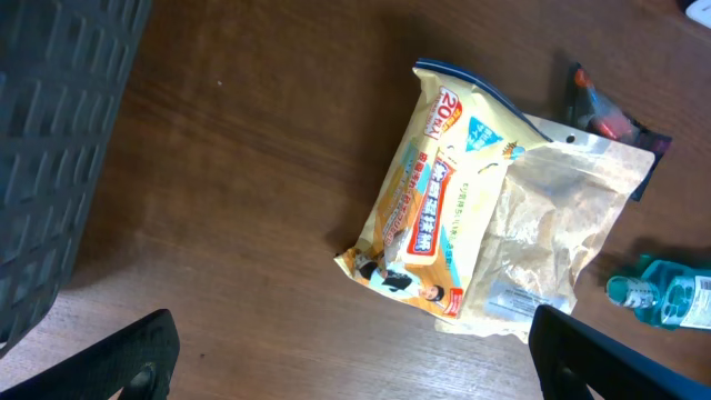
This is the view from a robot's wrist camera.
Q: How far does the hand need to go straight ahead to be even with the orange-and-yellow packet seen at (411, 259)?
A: Roughly 0.175 m.
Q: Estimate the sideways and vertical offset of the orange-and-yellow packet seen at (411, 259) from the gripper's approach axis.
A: Move 0.045 m to the right and 0.102 m down.
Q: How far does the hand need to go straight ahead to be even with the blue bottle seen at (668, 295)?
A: Roughly 0.217 m.
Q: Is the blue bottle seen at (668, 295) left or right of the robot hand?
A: Should be right.
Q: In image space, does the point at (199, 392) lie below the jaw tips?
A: Yes.
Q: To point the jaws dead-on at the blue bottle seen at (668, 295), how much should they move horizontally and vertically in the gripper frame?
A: The alignment correction needed for the blue bottle seen at (668, 295) in the end effector's frame is 0.321 m to the right and 0.177 m down.
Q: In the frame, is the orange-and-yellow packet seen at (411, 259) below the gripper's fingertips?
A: No.
